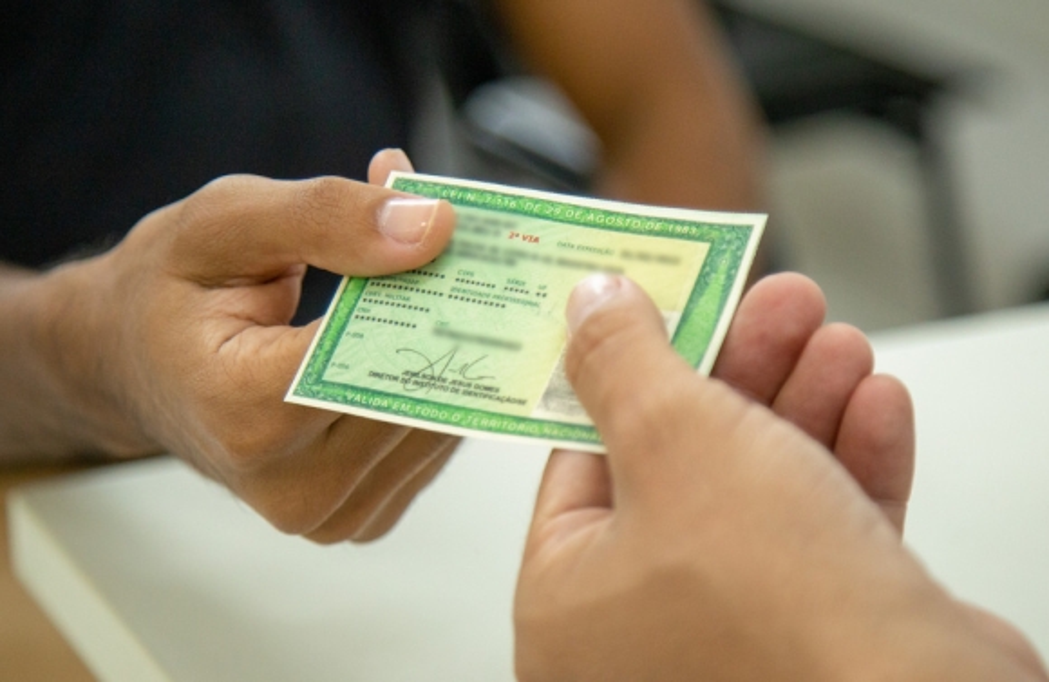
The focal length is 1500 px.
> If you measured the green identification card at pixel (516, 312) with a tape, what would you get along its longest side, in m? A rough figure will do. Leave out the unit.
0.10
